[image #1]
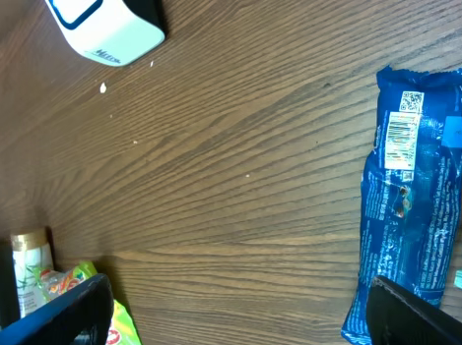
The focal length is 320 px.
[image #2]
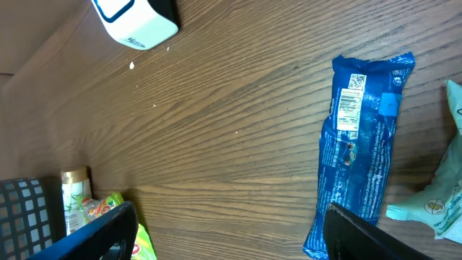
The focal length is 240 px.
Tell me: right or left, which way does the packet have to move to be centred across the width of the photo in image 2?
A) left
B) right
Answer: A
